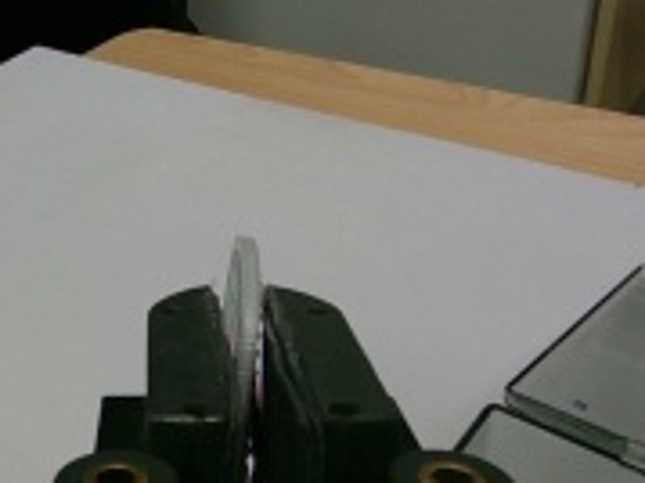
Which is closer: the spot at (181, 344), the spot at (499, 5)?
The spot at (181, 344)
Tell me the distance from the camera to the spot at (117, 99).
46.7 cm
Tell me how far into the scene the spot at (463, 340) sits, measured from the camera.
28.4 cm
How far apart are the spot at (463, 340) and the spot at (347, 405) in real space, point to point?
21.2 cm
